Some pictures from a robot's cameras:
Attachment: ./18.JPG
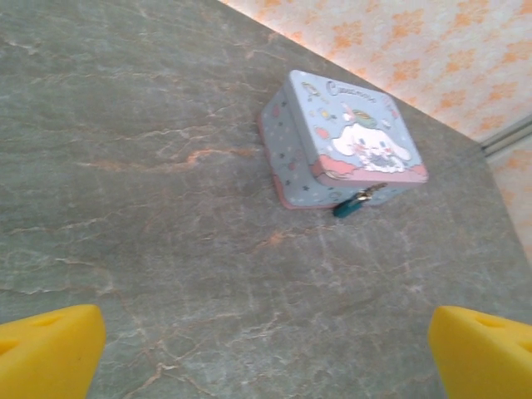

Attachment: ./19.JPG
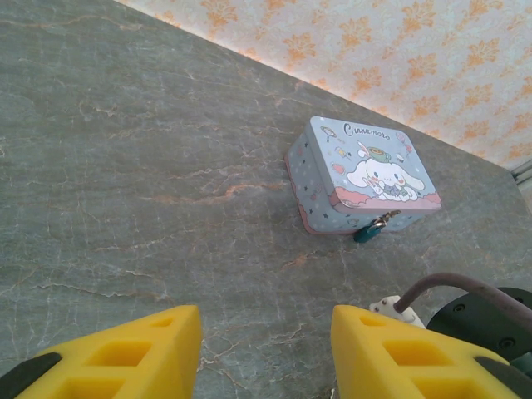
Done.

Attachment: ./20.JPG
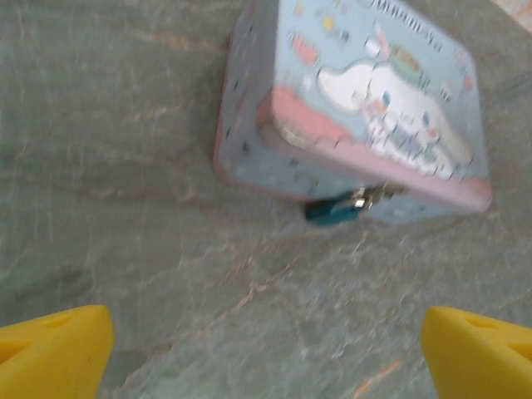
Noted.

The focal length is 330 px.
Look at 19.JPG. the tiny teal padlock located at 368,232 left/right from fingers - 12.9 cm right
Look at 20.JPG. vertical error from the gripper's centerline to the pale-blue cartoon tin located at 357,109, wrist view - 4.2 cm up
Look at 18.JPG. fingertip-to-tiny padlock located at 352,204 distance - 29.1 cm
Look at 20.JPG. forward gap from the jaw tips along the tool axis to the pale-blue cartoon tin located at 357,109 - 10.0 cm
